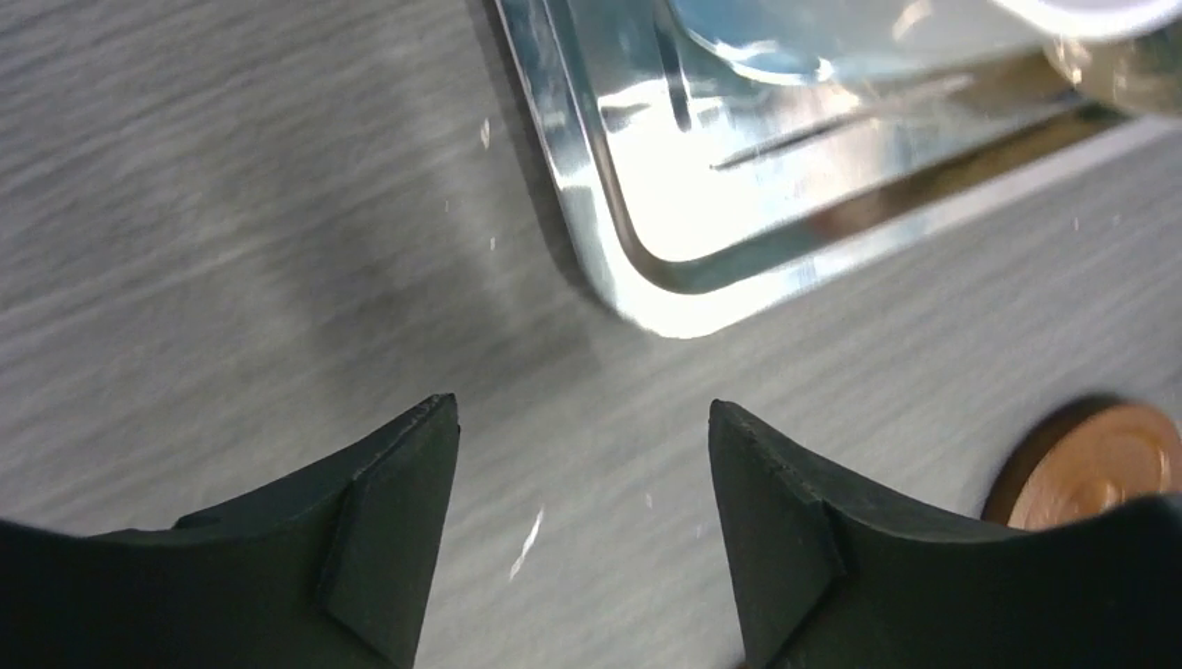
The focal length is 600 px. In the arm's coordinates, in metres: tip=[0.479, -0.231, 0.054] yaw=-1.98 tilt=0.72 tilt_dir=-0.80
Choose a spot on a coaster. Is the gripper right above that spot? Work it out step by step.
Coaster: pixel (1101, 467)
Where the gripper would land: (549, 378)
Offset right in the image ≈ 0.246 m
Offset up in the image ≈ -0.062 m
Image right, in the arm's axes = (cos(yaw), sin(yaw)) = (cos(-1.98), sin(-1.98)) = (-0.398, -0.917)
Image up, in the arm's axes = (-sin(yaw), cos(yaw)) = (0.917, -0.398)
Move = offset right × image right + offset up × image up = 0.246 × (-0.398, -0.917) + (-0.062) × (0.917, -0.398) = (-0.155, -0.201) m
Goal = tip + move = (0.479, -0.231) + (-0.155, -0.201) = (0.324, -0.432) m
Distance to move = √((-0.155)² + (-0.201)²) = 0.254 m
Lined up (within 0.02 m)? 0.254 ≥ 0.02, so no
